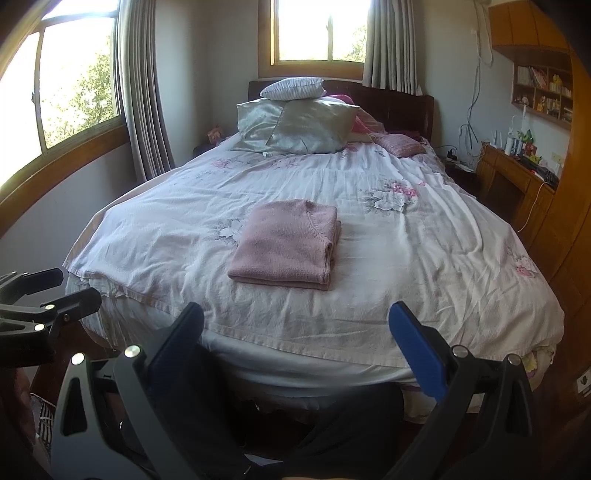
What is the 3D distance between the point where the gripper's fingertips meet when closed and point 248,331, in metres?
0.35

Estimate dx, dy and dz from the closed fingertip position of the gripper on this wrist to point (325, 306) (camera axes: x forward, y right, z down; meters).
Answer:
(0.302, 0.055, 0.090)

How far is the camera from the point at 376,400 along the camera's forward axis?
33.7 centimetres

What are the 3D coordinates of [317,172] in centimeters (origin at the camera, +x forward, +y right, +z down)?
(90.7, 8.5, -28.7)

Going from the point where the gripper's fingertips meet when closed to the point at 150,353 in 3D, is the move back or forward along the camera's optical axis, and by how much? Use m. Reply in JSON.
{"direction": "back", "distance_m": 0.062}

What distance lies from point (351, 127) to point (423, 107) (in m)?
1.12

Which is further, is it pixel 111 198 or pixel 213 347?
pixel 111 198

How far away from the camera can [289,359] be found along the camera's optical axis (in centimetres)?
39.9

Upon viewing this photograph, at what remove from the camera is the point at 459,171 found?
5.473ft

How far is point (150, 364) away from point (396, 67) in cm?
232.9

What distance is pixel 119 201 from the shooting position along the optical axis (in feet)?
2.27

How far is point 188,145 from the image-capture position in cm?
189.4

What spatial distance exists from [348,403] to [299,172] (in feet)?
2.75

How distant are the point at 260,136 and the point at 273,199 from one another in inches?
27.56

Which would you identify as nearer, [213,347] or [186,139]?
[213,347]

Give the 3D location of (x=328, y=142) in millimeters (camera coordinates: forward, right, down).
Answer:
(1169, 178, -557)

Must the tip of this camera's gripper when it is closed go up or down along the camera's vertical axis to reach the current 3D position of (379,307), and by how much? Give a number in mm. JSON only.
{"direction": "down", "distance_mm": 94}

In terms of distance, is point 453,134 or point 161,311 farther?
point 453,134

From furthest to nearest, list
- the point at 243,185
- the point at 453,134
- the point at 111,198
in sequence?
the point at 453,134 > the point at 111,198 > the point at 243,185

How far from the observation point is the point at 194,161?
1132mm

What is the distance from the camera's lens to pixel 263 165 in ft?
3.27

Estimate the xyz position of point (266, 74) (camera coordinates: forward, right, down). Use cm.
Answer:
(181.3, -30.3, -170.1)

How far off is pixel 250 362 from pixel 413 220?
60.2cm

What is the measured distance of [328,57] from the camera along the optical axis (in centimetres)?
168.9

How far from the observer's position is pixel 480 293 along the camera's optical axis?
407mm

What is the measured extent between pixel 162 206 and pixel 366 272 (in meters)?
0.67

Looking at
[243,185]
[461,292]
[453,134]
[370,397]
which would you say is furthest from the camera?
[453,134]
